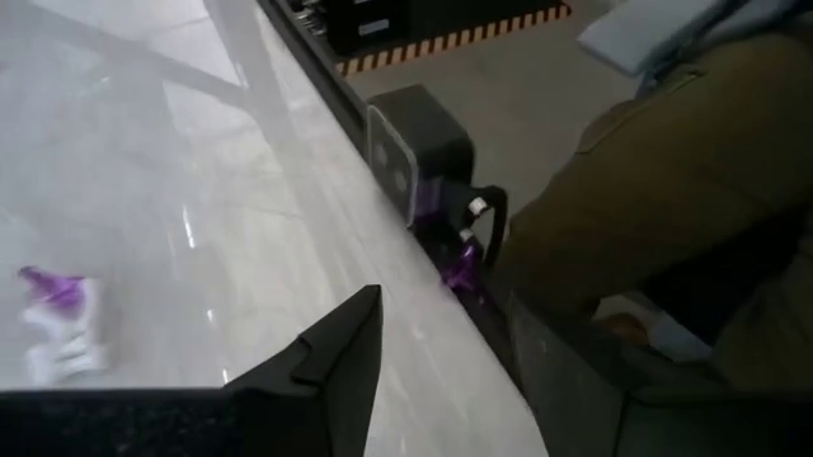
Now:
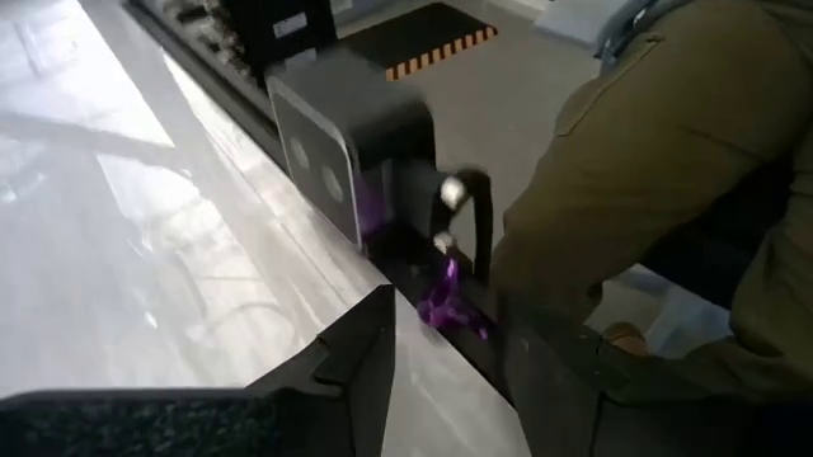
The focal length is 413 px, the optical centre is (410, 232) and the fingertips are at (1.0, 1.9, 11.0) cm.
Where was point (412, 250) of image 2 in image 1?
[444, 235]
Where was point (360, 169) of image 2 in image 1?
[421, 179]
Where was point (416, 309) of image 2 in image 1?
[440, 274]
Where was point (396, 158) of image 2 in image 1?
[446, 175]
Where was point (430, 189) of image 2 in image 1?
[463, 201]
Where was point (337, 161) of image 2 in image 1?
[406, 169]
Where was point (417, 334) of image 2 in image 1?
[433, 290]
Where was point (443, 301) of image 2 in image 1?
[459, 272]
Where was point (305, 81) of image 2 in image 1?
[395, 111]
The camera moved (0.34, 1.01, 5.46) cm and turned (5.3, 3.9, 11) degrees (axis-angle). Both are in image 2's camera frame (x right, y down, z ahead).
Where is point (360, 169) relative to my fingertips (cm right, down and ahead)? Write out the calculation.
Same point in image 1: (421, 179)
Lens distortion: small
Corrected for the turn = (421, 179) rotated by (-5.3, -3.9, -11) degrees = (386, 219)
Parallax in y = 219 - 169 = 50 px
Pixels from centre = 219 - 232 = -13 px
Depth = (focal length * move down - pixels from centre * move ahead) / parallax = (413 * 1.01 - (-13) * 5.46) / 50 = (417.13 - (-70.98)) / 50 = 488.11 / 50 = 9.8 cm
Right of the camera = (x - centre x) * depth / focal length = (360 - 410) * 9.8 / 413 = -1.2 cm
Down from the camera = (y - centre y) * depth / focal length = (169 - 232) * 9.8 / 413 = -1.5 cm
Offset = (right, down, depth) - fingertips = (-1.2, -1.5, 9.8) - (1.0, 1.9, 11.0) = (-2.2, -3.4, -1.2) cm
Is that point where the fingertips would close? no
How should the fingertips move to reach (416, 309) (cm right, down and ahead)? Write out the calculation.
Same point in image 1: (440, 274)
Lens distortion: small
Corrected for the turn = (440, 274) rotated by (-5.3, -3.9, -11) degrees = (423, 309)
Parallax in x = 423 - 416 = 7 px, too small to triangulate
Depth ~ 12.0 cm
Right of the camera = (x - centre x) * depth / focal length = (416 - 410) * 12.0 / 413 = 0.2 cm
Down from the camera = (y - centre y) * depth / focal length = (309 - 232) * 12.0 / 413 = 2.2 cm
Offset = (right, down, depth) - fingertips = (0.2, 2.2, 12.0) - (1.0, 1.9, 11.0) = (-0.8, 0.3, 1.0) cm
Is that point where the fingertips would close? maybe
